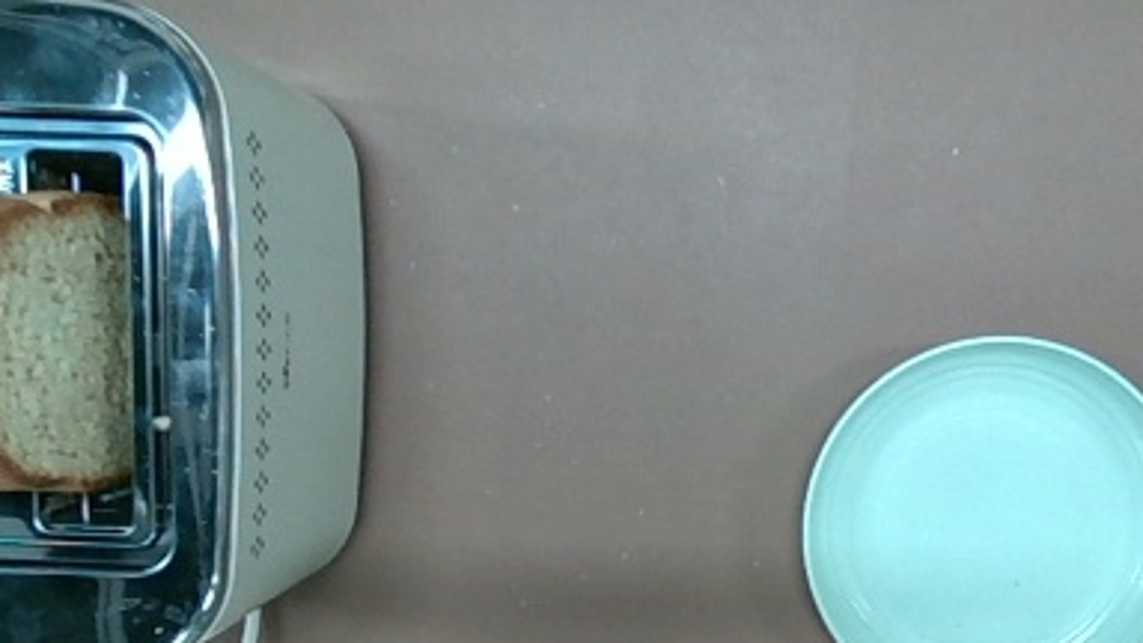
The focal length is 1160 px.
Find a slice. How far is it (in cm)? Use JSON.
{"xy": [22, 296], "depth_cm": 38.7}
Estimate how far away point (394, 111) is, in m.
0.584
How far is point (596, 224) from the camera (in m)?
0.592
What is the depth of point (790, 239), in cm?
59.3
